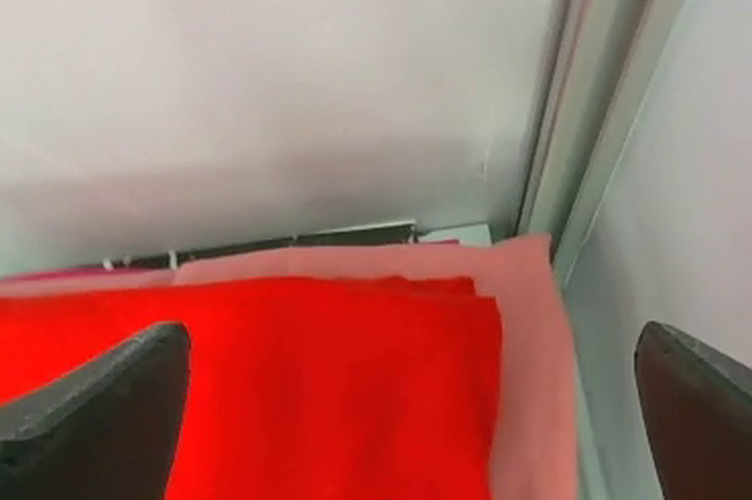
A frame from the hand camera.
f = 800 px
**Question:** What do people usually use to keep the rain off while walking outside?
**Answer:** An umbrella

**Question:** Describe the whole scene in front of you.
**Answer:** A bright red piece of fabric lies on top of a salmon-pink one, close to a corner between pale, smooth walls or panels. Two dark gripper fingers reach in from the left and right edges, and a dark strip shows behind the fabric.

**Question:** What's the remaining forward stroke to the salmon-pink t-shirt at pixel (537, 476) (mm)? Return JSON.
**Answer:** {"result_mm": 31}

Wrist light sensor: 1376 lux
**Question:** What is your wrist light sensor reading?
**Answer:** The wrist light sensor reads 1376 lux.

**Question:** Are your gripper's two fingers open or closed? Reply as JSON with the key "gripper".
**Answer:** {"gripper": "open"}

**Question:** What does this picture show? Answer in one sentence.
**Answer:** It shows red and salmon-pink cloth lying beside pale panels, with my dark gripper fingers on either side.

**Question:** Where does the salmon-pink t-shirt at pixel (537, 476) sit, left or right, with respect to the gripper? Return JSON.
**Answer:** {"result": "right"}

